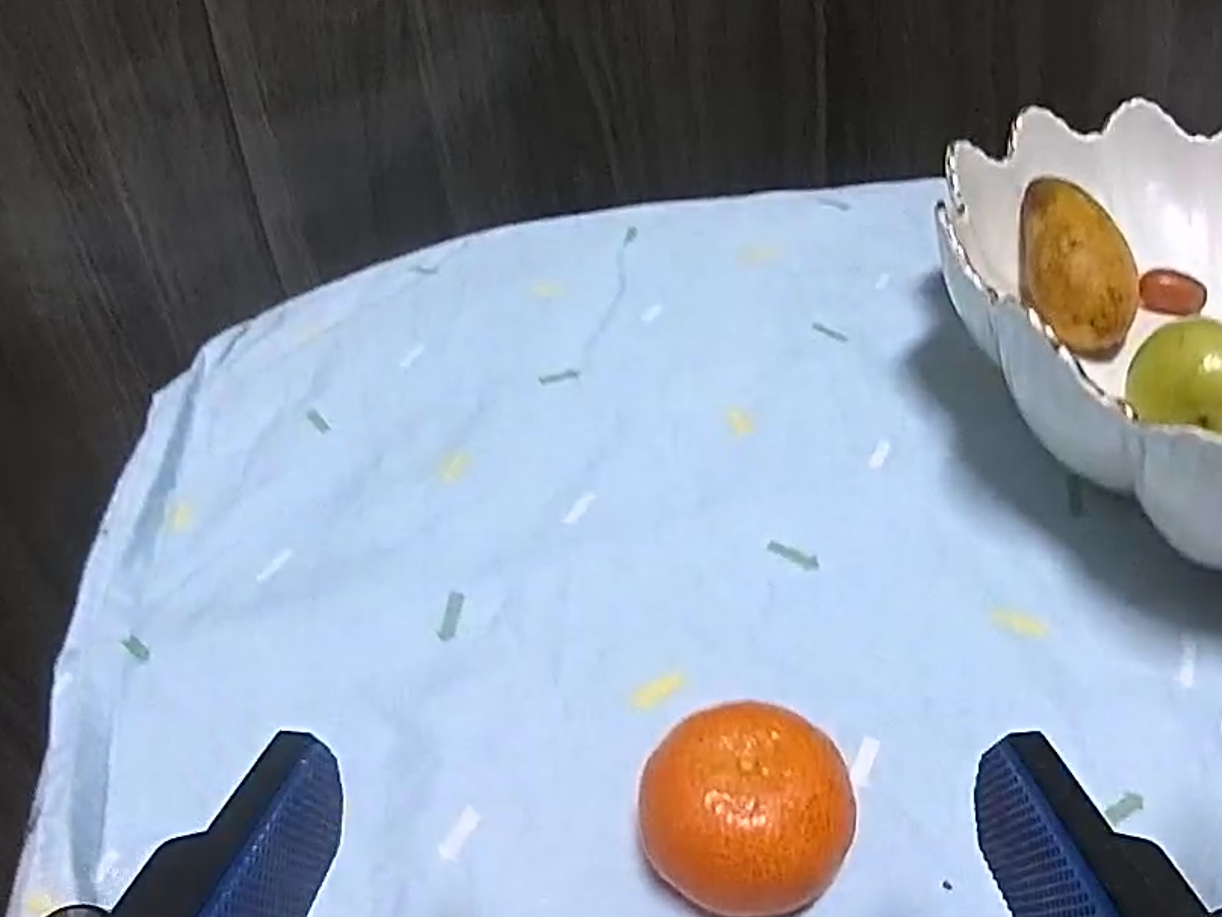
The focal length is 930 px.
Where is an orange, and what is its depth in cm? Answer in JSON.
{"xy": [747, 799], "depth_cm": 17.0}
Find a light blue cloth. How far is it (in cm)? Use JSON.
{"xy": [513, 498], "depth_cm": 28.6}
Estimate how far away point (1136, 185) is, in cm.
35.0
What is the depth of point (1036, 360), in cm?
22.3
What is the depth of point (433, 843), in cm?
19.8
